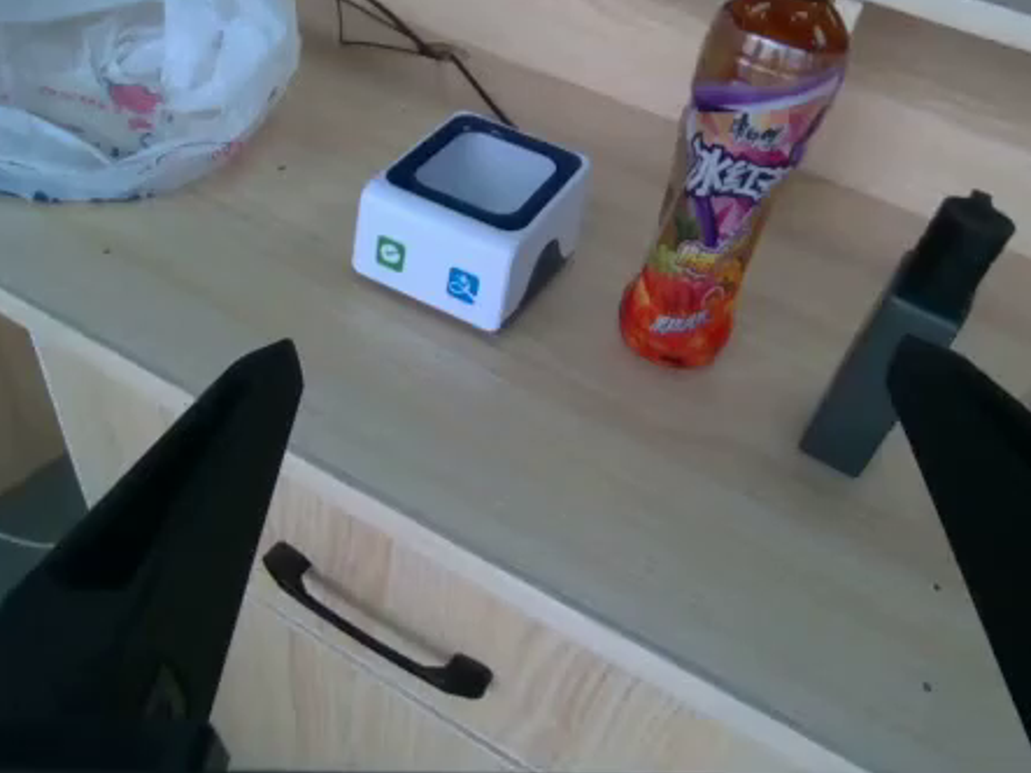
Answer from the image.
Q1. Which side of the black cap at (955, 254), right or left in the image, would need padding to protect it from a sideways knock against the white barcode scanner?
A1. left

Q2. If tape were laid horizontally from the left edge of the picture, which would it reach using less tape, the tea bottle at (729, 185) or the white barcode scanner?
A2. the white barcode scanner

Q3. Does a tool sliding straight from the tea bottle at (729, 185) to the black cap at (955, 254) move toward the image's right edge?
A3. yes

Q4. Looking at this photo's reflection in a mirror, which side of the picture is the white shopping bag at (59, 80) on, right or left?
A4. right

